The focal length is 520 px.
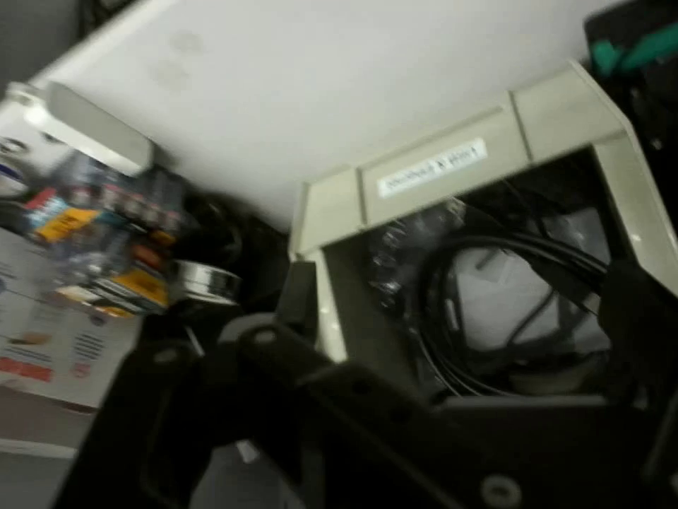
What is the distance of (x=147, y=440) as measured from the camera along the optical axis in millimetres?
83

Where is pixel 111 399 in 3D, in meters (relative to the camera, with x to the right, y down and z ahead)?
(-0.039, 0.025, 0.093)

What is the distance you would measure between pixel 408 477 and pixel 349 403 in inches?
0.61

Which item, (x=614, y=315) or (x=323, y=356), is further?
(x=614, y=315)

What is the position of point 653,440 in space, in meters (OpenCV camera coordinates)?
(0.047, 0.028, 0.074)

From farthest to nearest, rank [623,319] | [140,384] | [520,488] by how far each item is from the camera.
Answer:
[623,319] → [140,384] → [520,488]

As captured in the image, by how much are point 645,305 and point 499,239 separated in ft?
0.734

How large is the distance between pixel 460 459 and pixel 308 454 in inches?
1.52

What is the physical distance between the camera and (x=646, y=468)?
0.070m

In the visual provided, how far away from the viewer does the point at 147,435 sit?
0.084 metres

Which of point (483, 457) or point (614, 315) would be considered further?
point (614, 315)

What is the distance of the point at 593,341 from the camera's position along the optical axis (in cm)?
37.2

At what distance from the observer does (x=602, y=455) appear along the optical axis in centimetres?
8.0

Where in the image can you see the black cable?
(429, 287)

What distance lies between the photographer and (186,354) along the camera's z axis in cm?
10.6

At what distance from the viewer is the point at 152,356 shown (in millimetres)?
103

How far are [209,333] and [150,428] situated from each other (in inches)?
14.30

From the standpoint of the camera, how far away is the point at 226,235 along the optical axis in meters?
0.410
